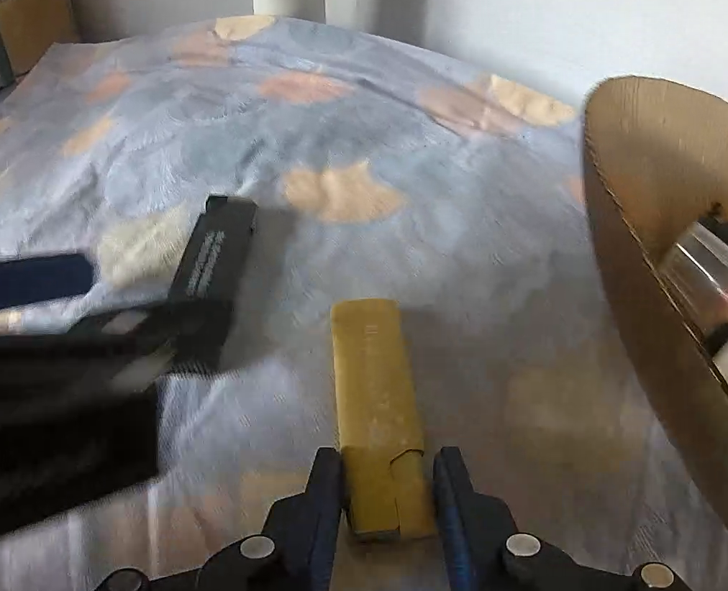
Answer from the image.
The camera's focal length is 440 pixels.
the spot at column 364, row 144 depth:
8.6 in
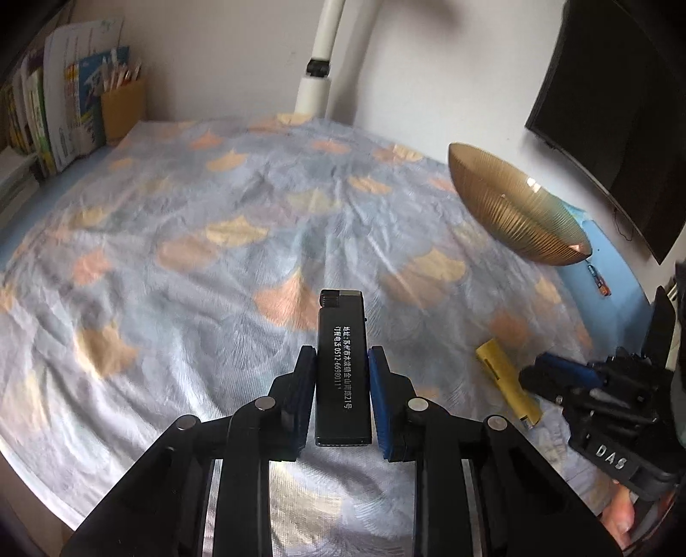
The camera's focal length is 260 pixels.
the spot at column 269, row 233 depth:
8.4 in
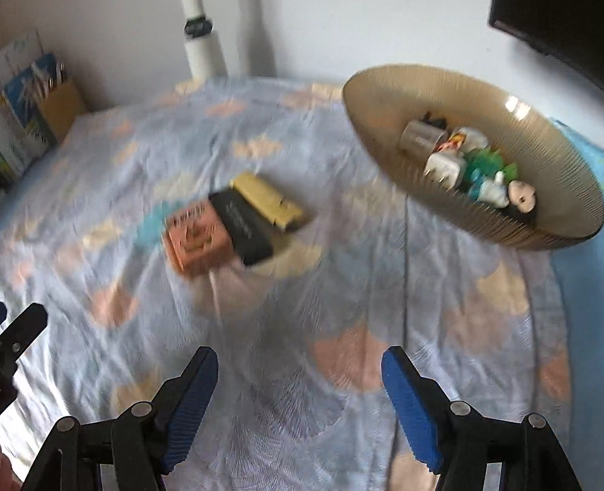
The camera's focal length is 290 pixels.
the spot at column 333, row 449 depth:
4.9 in
